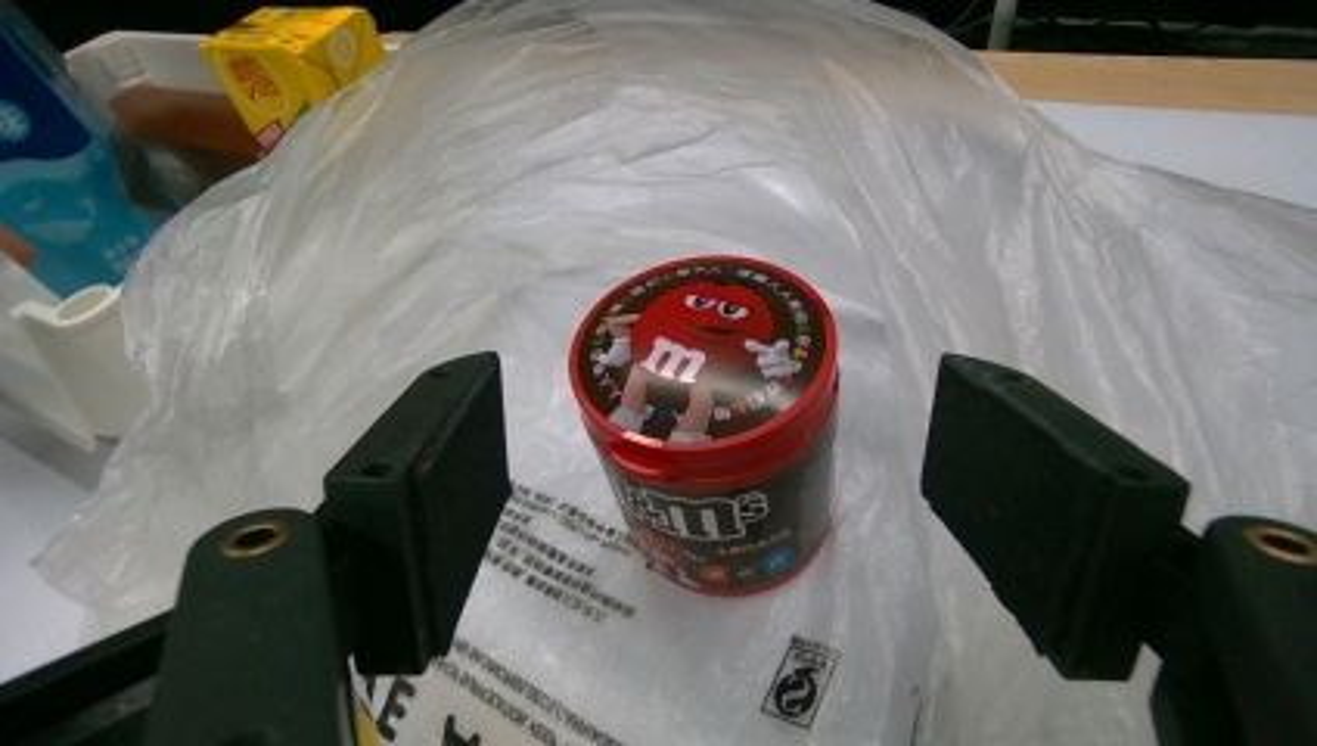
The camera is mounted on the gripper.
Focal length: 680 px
<question>How far is the yellow carton at pixel 293,54 located from the red lid at pixel 706,340?</question>
<answer>~0.215 m</answer>
<question>Jaw opening for the red lid?</question>
<answer>I'd estimate 0.061 m.</answer>
<question>the yellow carton or the red lid nearer to camera</question>
<answer>The red lid is nearer the lens.</answer>
